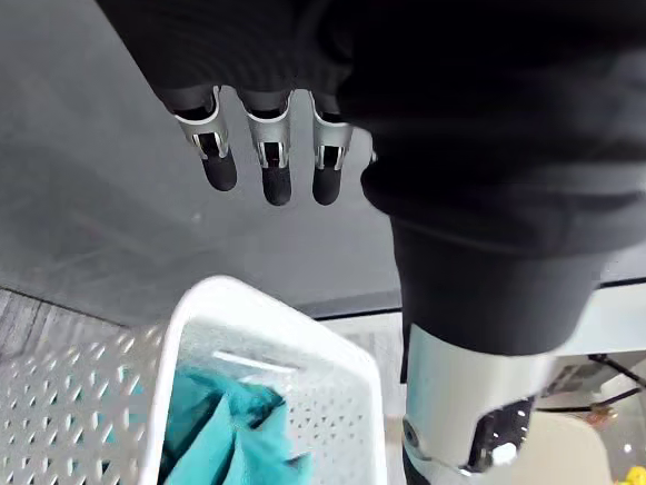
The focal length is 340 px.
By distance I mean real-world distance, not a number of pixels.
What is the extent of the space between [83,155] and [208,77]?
24.6 cm

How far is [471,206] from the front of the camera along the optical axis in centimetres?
5.6

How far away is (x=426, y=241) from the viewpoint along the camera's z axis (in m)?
0.067

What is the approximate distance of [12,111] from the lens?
9.17 inches

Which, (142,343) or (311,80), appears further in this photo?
(142,343)

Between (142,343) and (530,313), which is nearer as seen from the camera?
(530,313)

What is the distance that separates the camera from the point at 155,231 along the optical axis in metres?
0.367

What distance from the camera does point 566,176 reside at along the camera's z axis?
5.1 centimetres

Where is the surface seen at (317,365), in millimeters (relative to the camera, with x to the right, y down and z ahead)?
(-5, 98, 267)

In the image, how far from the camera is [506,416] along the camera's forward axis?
0.086 m

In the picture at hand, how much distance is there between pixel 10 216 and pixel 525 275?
0.444 meters

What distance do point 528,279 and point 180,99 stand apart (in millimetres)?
101

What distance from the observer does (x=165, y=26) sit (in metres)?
0.065

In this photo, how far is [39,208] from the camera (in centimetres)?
33.0

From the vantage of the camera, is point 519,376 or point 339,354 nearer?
point 519,376

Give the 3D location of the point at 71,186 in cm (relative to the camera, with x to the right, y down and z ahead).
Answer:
(-21.5, -4.8, 30.0)

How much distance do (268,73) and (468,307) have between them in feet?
0.212

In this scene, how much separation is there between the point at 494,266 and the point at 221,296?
0.121 metres

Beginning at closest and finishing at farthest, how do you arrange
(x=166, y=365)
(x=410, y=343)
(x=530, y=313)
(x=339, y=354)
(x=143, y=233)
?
(x=530, y=313) < (x=410, y=343) < (x=166, y=365) < (x=339, y=354) < (x=143, y=233)

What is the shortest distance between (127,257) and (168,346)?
33.1 centimetres

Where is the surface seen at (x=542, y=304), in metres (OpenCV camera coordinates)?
(0.042, 0.012, 0.062)

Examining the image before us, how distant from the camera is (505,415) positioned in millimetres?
86

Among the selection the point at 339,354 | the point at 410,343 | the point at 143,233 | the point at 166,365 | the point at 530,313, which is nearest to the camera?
the point at 530,313
